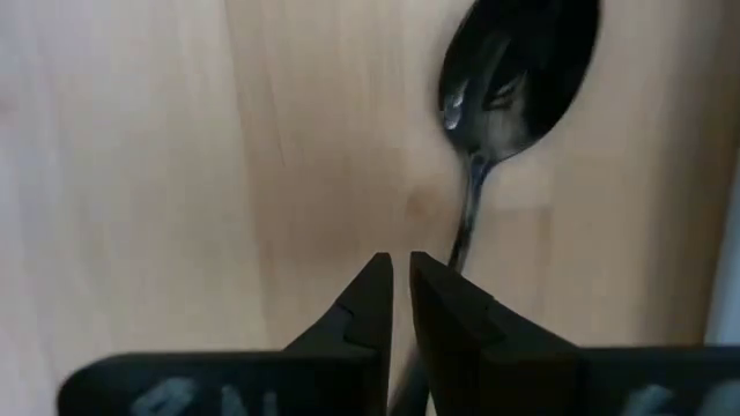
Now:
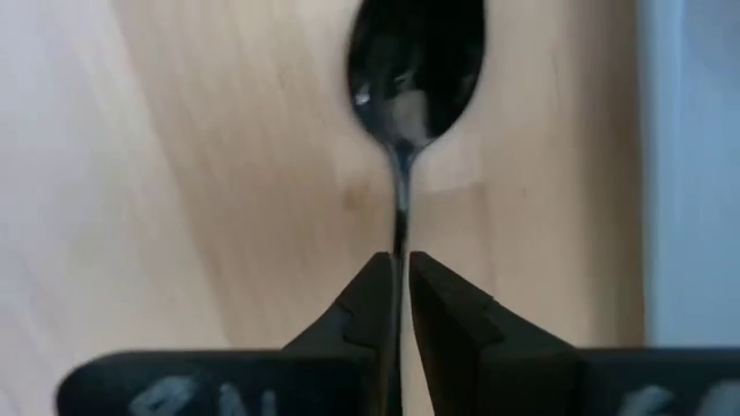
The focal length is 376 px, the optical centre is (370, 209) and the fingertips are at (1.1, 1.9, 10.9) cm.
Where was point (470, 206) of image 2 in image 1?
[533, 224]
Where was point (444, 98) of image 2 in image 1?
[536, 111]
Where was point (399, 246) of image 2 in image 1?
[457, 254]
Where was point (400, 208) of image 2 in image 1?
[465, 219]
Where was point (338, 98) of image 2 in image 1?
[424, 98]
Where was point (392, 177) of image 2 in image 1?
[463, 186]
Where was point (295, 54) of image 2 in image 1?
[390, 50]
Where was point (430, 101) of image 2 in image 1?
[519, 114]
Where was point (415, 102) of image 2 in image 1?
[503, 113]
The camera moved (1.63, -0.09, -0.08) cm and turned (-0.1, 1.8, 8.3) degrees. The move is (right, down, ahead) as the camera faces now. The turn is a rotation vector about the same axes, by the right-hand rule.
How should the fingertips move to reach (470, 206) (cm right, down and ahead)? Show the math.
Same point in image 1: (533, 224)
Lens distortion: small
Corrected for the turn = (533, 224) rotated by (0.1, -1.8, -8.3) degrees = (520, 201)
Disparity in x = 520 - 470 = 50 px
Pixels from centre = 520 - 370 = 150 px
Depth = (focal length * move right - pixels from centre * move ahead) / disparity = (376 * 1.63 - 150 * (-0.08)) / 50 = (612.88 - (-12)) / 50 = 624.88 / 50 = 12.5 cm
Right of the camera = (x - centre x) * depth / focal length = (470 - 370) * 12.5 / 376 = 3.3 cm
Down from the camera = (y - centre y) * depth / focal length = (206 - 209) * 12.5 / 376 = -0.1 cm
Offset = (right, down, depth) - fingertips = (3.3, -0.1, 12.5) - (1.1, 1.9, 10.9) = (2.2, -2.0, 1.6) cm
Would the fingertips close on that exact spot? no
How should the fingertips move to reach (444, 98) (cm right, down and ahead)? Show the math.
Same point in image 1: (536, 111)
Lens distortion: small
Corrected for the turn = (536, 111) rotated by (0.1, -1.8, -8.3) degrees = (507, 90)
Disparity in x = 507 - 444 = 63 px
Pixels from centre = 507 - 370 = 137 px
Depth = (focal length * move right - pixels from centre * move ahead) / disparity = (376 * 1.63 - 137 * (-0.08)) / 63 = (612.88 - (-10.96)) / 63 = 623.84 / 63 = 9.9 cm
Right of the camera = (x - centre x) * depth / focal length = (444 - 370) * 9.9 / 376 = 1.9 cm
Down from the camera = (y - centre y) * depth / focal length = (98 - 209) * 9.9 / 376 = -2.9 cm
Offset = (right, down, depth) - fingertips = (1.9, -2.9, 9.9) - (1.1, 1.9, 10.9) = (0.8, -4.8, -1.0) cm
Would the fingertips close on that exact spot? no
